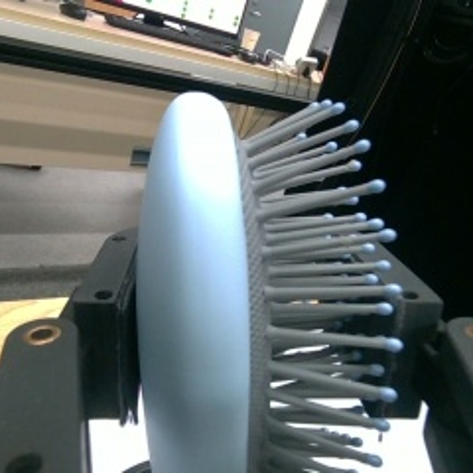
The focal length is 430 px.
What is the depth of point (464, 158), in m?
1.214
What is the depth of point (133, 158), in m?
1.431
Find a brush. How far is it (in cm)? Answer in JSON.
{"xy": [255, 399], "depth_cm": 7.5}
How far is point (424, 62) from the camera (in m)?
1.220
